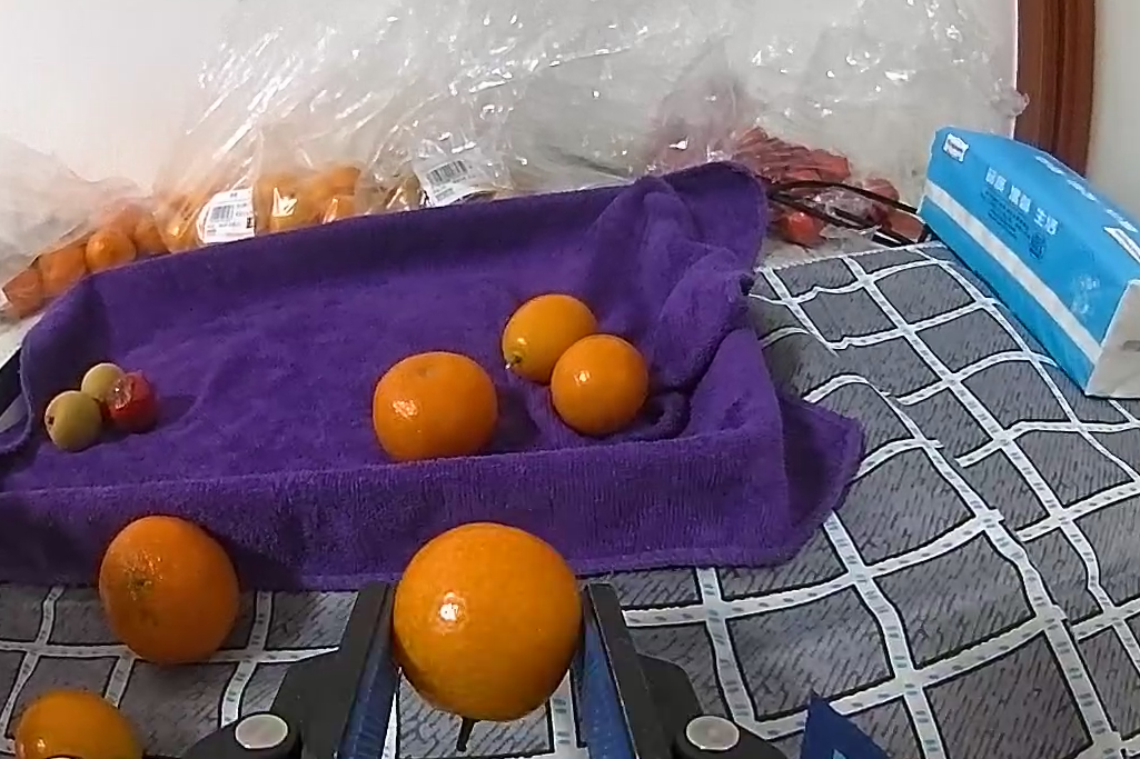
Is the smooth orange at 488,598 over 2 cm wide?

Yes

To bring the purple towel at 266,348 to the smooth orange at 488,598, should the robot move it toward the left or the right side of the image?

Right

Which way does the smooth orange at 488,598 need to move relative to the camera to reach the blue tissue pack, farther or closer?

Farther

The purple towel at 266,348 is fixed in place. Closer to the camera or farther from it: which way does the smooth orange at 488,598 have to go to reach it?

Farther

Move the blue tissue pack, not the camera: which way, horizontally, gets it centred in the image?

Left

